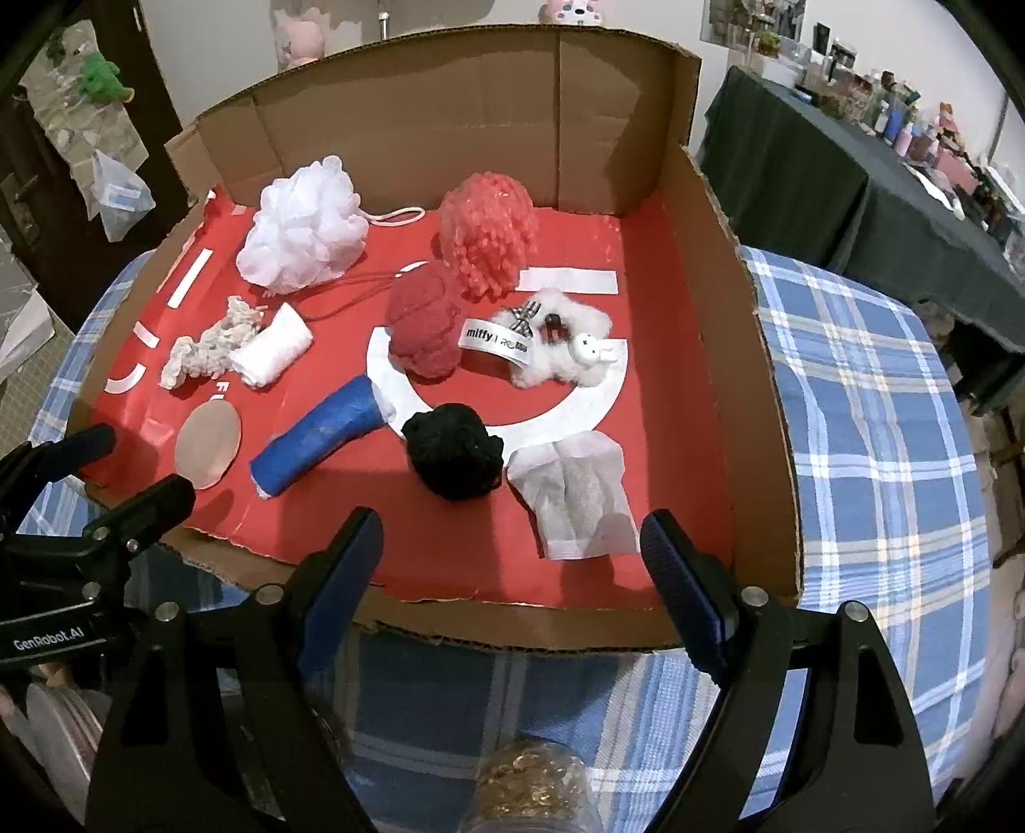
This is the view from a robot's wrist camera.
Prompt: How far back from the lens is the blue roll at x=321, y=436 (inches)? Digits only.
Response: 6.4

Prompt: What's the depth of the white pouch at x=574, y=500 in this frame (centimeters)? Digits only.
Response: 14.4

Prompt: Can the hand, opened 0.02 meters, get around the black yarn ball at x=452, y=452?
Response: no

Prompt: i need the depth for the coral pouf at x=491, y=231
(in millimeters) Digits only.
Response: 189

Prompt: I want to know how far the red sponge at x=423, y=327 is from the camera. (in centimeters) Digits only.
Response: 17.3

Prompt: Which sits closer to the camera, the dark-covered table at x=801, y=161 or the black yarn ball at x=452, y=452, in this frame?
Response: black yarn ball

